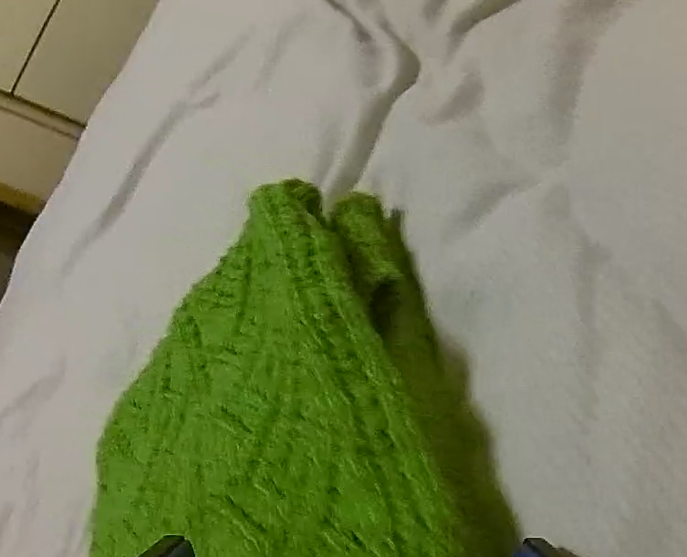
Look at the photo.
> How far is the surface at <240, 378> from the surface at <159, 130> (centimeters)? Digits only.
52
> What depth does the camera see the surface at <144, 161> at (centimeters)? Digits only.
70
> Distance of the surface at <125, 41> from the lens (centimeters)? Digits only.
205
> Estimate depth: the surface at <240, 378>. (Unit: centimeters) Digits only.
23
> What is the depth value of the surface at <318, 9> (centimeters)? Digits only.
46
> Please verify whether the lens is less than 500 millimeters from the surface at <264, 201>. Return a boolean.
true
